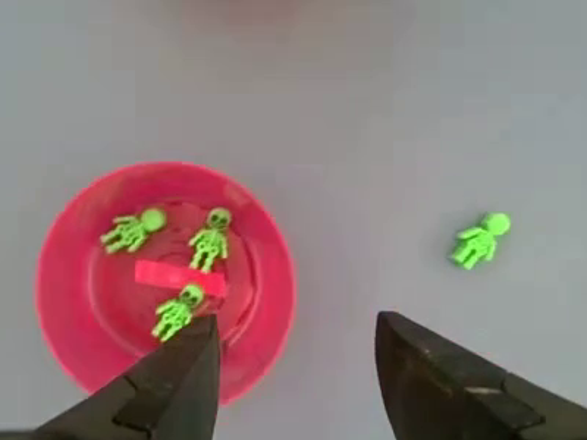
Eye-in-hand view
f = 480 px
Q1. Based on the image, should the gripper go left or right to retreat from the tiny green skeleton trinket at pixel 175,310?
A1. right

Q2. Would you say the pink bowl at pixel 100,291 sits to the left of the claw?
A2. yes

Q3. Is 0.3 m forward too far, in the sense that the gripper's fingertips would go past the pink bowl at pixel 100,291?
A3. yes

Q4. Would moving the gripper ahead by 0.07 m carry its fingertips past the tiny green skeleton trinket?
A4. no

